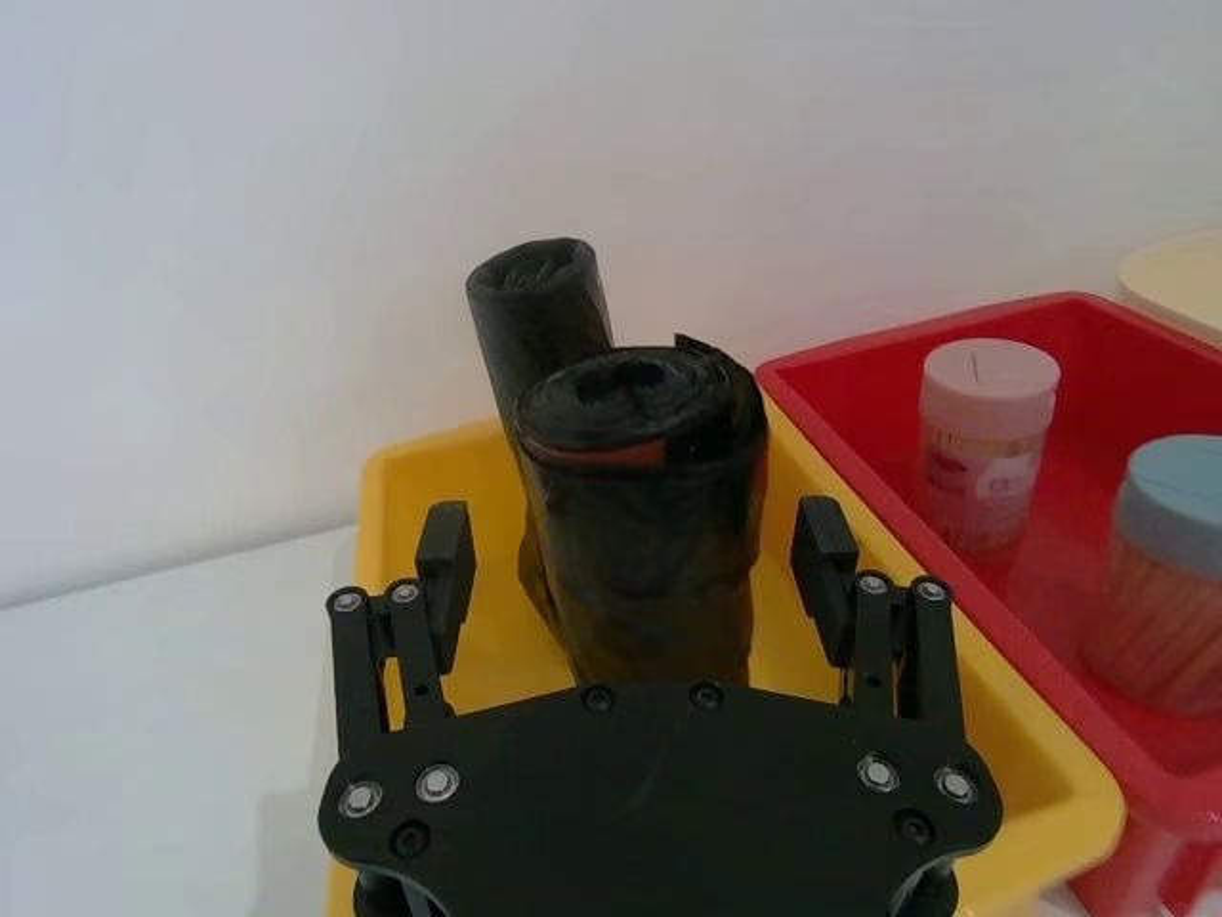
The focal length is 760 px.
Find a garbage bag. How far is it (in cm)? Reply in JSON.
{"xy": [642, 440], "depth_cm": 14.3}
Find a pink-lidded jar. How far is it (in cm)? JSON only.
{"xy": [990, 386], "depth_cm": 29.5}
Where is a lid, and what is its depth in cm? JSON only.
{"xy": [1169, 507], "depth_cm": 22.3}
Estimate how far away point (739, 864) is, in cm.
9.1
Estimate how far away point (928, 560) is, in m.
0.238
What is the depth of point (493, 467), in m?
0.355
